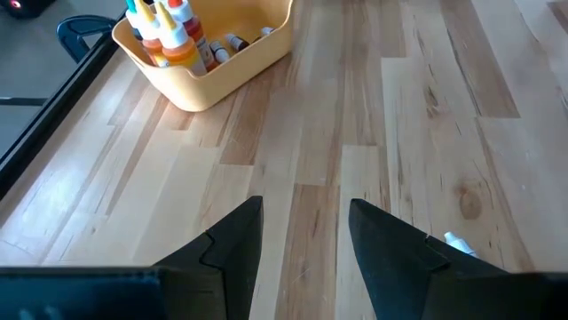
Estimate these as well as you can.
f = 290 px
Q: from the fingertips, is the yellow-orange bin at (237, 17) under 0.2 m away
A: nope
Q: Along the tool's pointing axis, how far past the tip is the bottle at (180, 52)? No need to be exact.
A: about 0.22 m
Q: Relative to the gripper, how far over to the left or right is the bottle at (180, 52)? No need to be exact.
A: 0.12 m left
Q: As seen by the hand camera, should the hand move up or down to line up on the bottle at (180, 52)?
A: up
